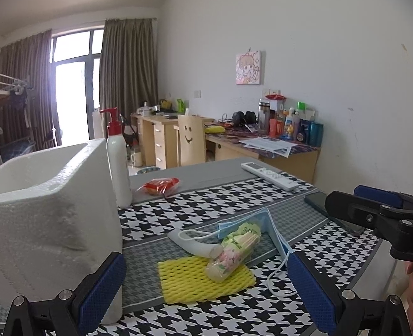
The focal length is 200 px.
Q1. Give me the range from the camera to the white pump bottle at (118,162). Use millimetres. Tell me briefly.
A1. Its depth is about 339 millimeters.

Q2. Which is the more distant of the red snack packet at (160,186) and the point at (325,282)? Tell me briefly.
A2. The red snack packet at (160,186), by depth.

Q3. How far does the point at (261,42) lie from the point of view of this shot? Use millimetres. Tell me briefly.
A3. 1318 millimeters.

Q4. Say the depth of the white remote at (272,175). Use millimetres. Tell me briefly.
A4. 511 millimeters, roughly.

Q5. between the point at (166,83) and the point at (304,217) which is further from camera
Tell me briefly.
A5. Probably the point at (166,83).

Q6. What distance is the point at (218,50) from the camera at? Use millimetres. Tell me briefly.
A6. Somewhere near 1807 millimeters.

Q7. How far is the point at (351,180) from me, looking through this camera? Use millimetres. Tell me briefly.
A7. Looks like 915 millimeters.

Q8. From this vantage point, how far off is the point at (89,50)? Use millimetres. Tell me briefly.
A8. Around 2813 millimeters.

